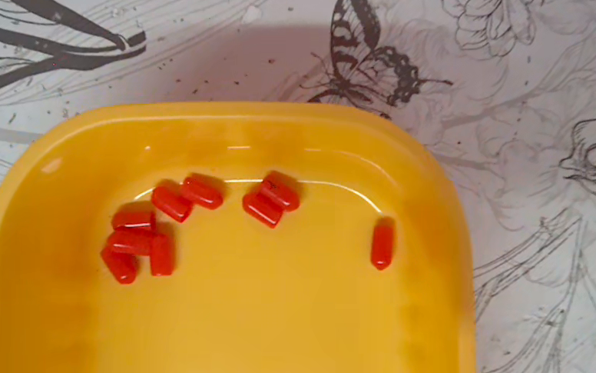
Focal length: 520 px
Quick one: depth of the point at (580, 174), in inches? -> 9.3 in
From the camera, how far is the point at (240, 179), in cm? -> 24.0 cm
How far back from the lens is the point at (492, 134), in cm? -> 24.0 cm
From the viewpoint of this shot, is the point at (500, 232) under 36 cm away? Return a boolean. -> True
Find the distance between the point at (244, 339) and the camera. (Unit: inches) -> 9.1 in
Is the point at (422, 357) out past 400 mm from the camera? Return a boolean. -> False
